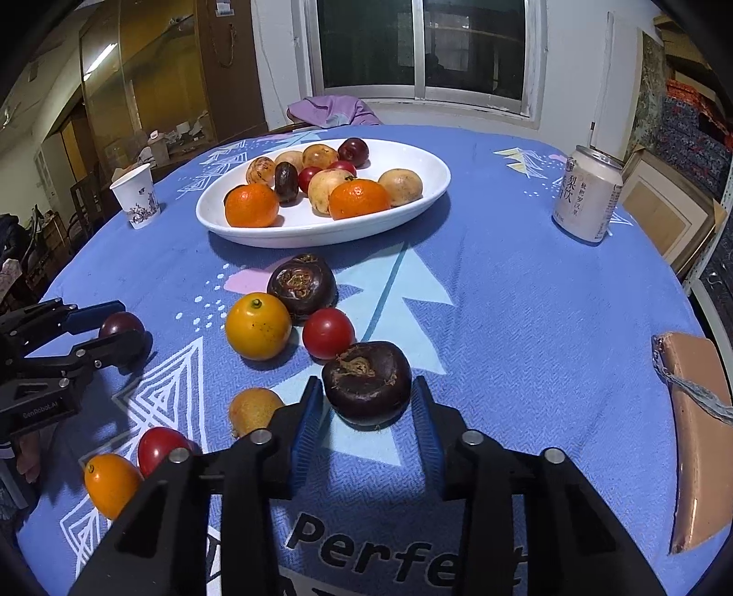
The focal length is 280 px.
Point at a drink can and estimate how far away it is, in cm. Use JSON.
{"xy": [587, 200], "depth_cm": 19.0}
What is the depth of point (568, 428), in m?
0.110
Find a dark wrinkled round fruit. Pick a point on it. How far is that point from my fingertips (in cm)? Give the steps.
Where the fingertips would meet: at (370, 390), depth: about 12.9 cm
Dark wrinkled round fruit: at (367, 388), depth: about 11.6 cm
Forward = object depth - fingertip depth = 11.6 - 12.9 = -1.3 cm
Right of the fingertips: about -0.2 cm
Down from the fingertips: about -0.5 cm
Total distance = sqrt(forward^2 + right^2 + down^2) = sqrt((-1.3)^2 + (-0.2)^2 + (-0.5)^2) = 1.4 cm
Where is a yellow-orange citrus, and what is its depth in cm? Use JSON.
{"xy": [258, 326], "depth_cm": 13.1}
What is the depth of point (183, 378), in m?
0.145
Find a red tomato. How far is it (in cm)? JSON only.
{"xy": [161, 447], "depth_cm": 9.0}
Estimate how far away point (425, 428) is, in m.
0.093
